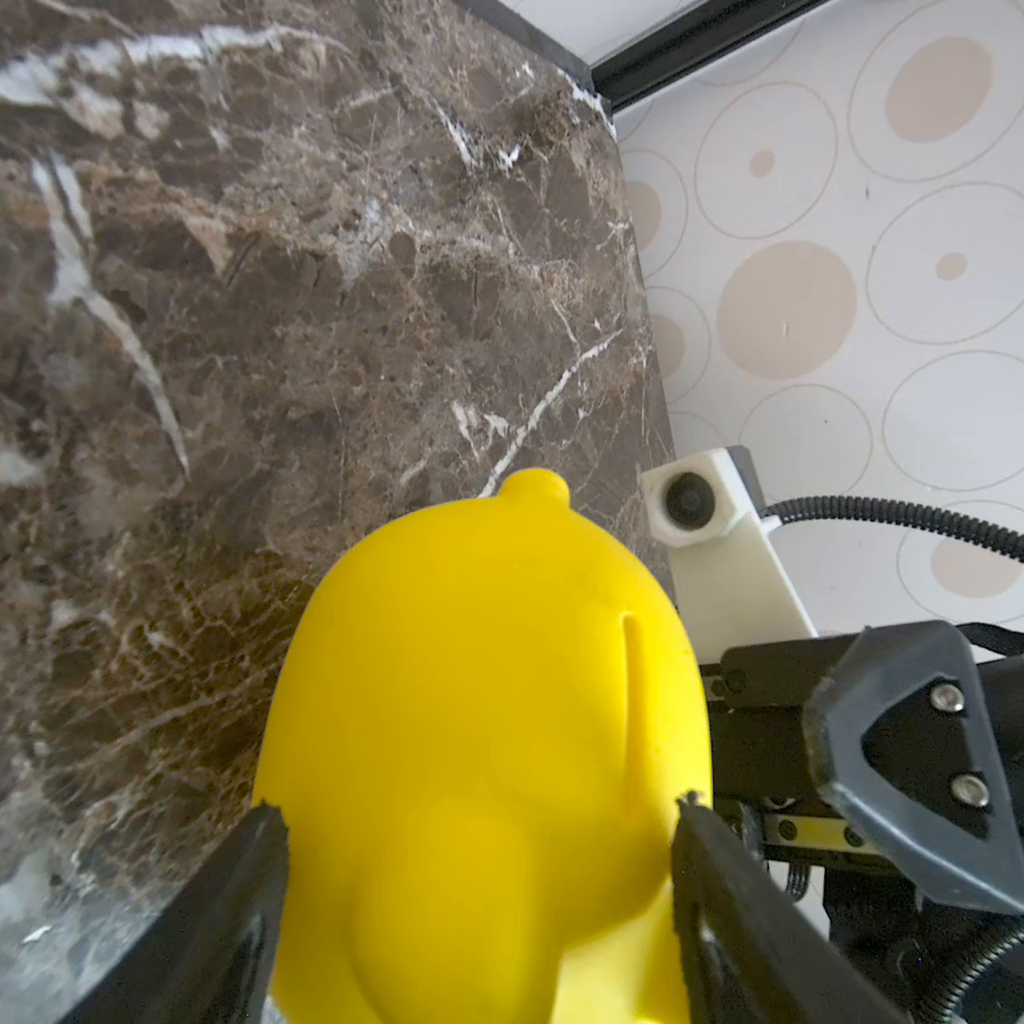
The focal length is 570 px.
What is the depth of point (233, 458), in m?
0.16
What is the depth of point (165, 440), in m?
0.15
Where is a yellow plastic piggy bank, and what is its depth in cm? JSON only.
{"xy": [485, 748], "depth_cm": 8.5}
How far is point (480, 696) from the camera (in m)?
0.09
